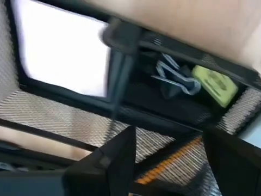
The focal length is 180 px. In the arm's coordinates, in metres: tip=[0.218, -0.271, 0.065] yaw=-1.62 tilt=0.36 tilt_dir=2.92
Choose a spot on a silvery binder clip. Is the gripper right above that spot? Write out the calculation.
Silvery binder clip: at (173, 79)
Going straight down, the gripper lands at: (167, 84)
Offset right in the picture: about 0.005 m
Offset up in the picture: about 0.005 m
Picture right, in the arm's axes = (cos(yaw), sin(yaw)) = (cos(-1.62), sin(-1.62)) = (-0.049, -0.999)
Picture up, in the arm's axes = (-sin(yaw), cos(yaw)) = (0.999, -0.049)
Move = offset right * picture right + offset up * picture up = 0.005 * (-0.049, -0.999) + 0.005 * (0.999, -0.049) = (0.005, -0.005) m
Goal = tip + move = (0.218, -0.271) + (0.005, -0.005) = (0.223, -0.276) m
Distance to move = sqrt(0.005^2 + (-0.005)^2) = 0.007 m
Lined up (within 0.02 m)? 0.007 < 0.02, so yes
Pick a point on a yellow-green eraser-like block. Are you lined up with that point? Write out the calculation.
Yellow-green eraser-like block: at (215, 86)
Going straight down, the gripper lands at: (167, 84)
Offset right in the picture: about 0.037 m
Offset up in the picture: about 0.004 m
Picture right, in the arm's axes = (cos(yaw), sin(yaw)) = (cos(-1.62), sin(-1.62)) = (-0.049, -0.999)
Picture up, in the arm's axes = (-sin(yaw), cos(yaw)) = (0.999, -0.049)
Move = offset right * picture right + offset up * picture up = 0.037 * (-0.049, -0.999) + 0.004 * (0.999, -0.049) = (0.002, -0.037) m
Goal = tip + move = (0.218, -0.271) + (0.002, -0.037) = (0.220, -0.308) m
Distance to move = sqrt(0.002^2 + (-0.037)^2) = 0.037 m
Lined up (within 0.02 m)? 0.037 >= 0.02, so no
